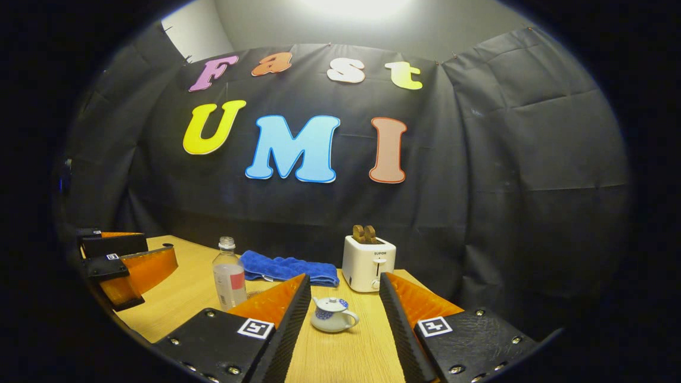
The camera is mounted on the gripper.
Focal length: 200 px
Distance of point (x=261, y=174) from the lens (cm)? 65.6 cm
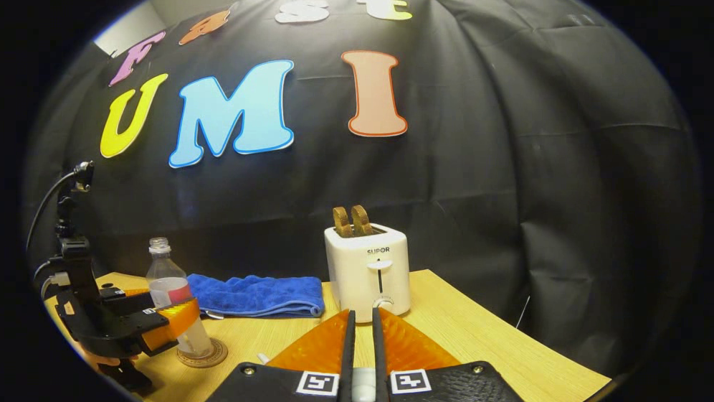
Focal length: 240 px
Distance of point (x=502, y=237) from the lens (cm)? 48.0 cm
